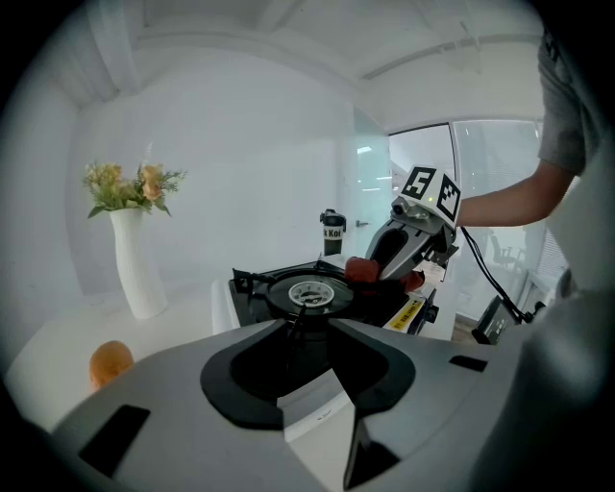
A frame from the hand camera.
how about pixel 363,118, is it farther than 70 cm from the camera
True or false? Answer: True.
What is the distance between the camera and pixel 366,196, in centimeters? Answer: It's about 157.6 cm away.
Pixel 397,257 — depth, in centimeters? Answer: Close to 19.3 cm.
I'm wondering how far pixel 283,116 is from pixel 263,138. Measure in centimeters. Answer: It's about 28.1 cm.
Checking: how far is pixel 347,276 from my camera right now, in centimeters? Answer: 21.9 cm.
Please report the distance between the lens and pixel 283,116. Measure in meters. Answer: It's about 0.889 m away.
